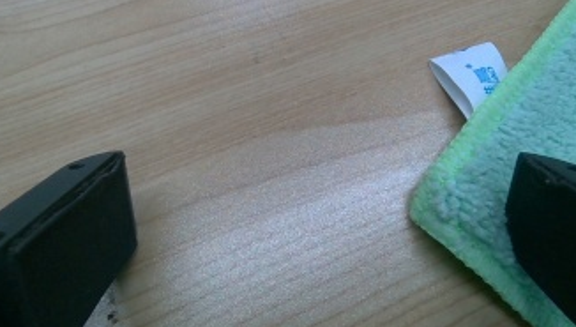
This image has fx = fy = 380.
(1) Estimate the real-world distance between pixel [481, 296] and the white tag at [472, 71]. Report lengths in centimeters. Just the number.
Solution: 6.6
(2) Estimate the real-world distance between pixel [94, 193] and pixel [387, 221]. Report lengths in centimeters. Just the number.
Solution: 6.8
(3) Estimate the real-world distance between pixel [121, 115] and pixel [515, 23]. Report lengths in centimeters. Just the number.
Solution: 12.8
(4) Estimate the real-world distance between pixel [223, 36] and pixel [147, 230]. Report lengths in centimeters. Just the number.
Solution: 6.5
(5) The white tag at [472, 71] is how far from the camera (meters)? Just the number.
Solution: 0.116
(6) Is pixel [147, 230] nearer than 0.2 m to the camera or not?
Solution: yes
